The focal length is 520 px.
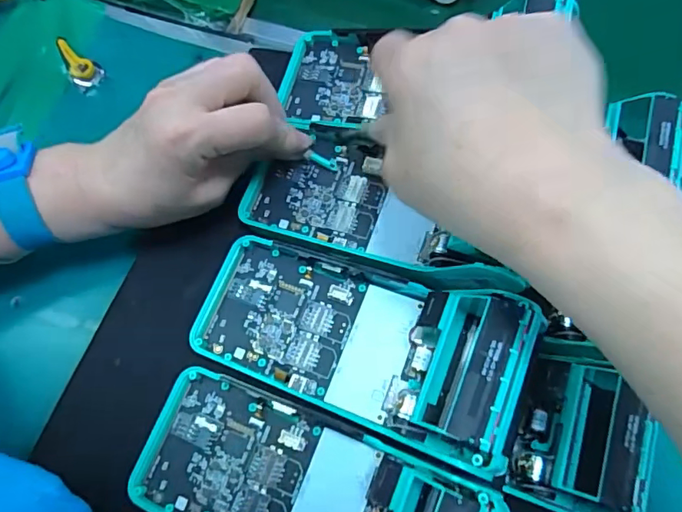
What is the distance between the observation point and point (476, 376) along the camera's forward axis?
215 millimetres

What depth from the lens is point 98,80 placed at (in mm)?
395

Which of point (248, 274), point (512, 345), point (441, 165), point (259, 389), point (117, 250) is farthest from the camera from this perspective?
point (117, 250)

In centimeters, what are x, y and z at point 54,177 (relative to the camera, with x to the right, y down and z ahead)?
(-16.1, -4.4, 29.2)

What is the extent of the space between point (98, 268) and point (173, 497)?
16.2cm

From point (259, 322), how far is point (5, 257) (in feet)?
0.52

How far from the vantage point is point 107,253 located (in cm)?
34.3

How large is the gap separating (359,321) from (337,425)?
57mm

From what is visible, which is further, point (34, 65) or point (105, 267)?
point (34, 65)

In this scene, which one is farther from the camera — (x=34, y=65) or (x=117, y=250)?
(x=34, y=65)

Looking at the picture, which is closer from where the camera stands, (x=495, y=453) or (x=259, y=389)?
(x=495, y=453)

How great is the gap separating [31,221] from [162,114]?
3.97 inches

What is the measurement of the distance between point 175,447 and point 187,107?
0.18 m

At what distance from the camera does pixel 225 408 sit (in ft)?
0.92

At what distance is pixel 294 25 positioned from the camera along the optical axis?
16.16 inches

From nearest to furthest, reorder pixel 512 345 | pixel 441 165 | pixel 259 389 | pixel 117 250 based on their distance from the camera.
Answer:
pixel 441 165, pixel 512 345, pixel 259 389, pixel 117 250

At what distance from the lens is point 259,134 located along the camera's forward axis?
27.6cm

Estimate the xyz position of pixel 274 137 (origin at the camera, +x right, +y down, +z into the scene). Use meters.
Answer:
(-0.036, -0.064, 0.282)

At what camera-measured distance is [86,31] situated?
40.3cm

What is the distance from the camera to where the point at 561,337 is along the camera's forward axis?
0.29 m

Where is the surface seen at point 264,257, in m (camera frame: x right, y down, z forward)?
(-0.045, 0.001, 0.308)

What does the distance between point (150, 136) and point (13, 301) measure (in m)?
0.16

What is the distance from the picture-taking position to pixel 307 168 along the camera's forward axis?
0.32 meters
